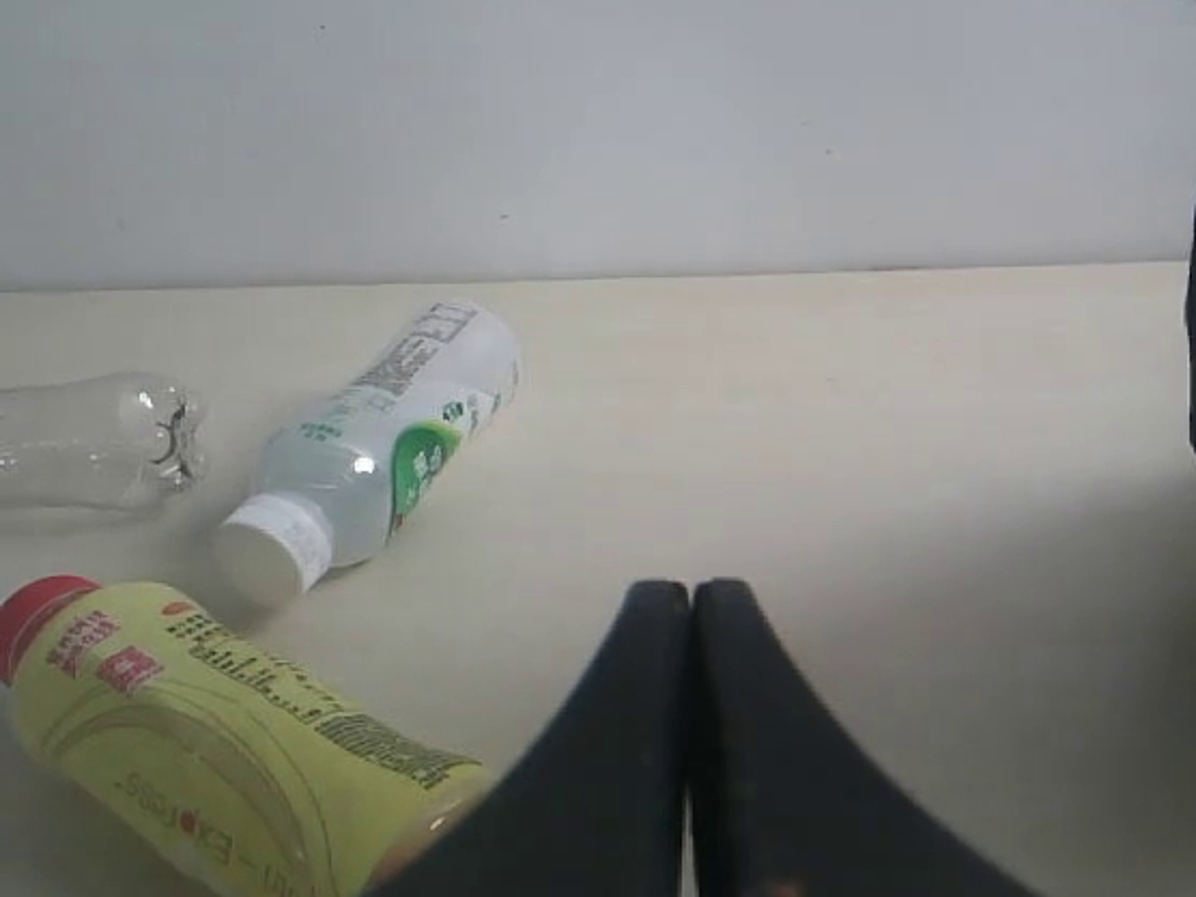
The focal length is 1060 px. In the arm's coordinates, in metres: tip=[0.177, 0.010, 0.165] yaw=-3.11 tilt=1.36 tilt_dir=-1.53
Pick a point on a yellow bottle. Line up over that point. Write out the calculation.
Yellow bottle: pixel (192, 760)
Spot straight below the gripper: below the image
Gap right in the image: about -0.140 m
Gap up in the image: about 0.104 m
Image right, in the arm's axes = (cos(yaw), sin(yaw)) = (cos(-3.11), sin(-3.11)) = (-1.000, -0.032)
Image up, in the arm's axes = (-sin(yaw), cos(yaw)) = (0.032, -1.000)
Move = gap right * image right + gap up * image up = -0.140 * (-1.000, -0.032) + 0.104 * (0.032, -1.000) = (0.143, -0.100) m
Goal = tip + move = (0.177, 0.010) + (0.143, -0.100) = (0.320, -0.090) m
Distance to move = sqrt(0.143^2 + (-0.100)^2) = 0.174 m
Lined up to begin with (within 0.02 m)? 0.174 >= 0.02, so no
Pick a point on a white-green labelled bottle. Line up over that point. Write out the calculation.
White-green labelled bottle: pixel (377, 448)
Spot straight below the gripper: below the image
Gap right in the image: about -0.131 m
Gap up in the image: about 0.266 m
Image right, in the arm's axes = (cos(yaw), sin(yaw)) = (cos(-3.11), sin(-3.11)) = (-1.000, -0.032)
Image up, in the arm's axes = (-sin(yaw), cos(yaw)) = (0.032, -1.000)
Move = gap right * image right + gap up * image up = -0.131 * (-1.000, -0.032) + 0.266 * (0.032, -1.000) = (0.140, -0.262) m
Goal = tip + move = (0.177, 0.010) + (0.140, -0.262) = (0.317, -0.252) m
Distance to move = sqrt(0.140^2 + (-0.262)^2) = 0.297 m
Lined up to begin with (within 0.02 m)? 0.297 >= 0.02, so no
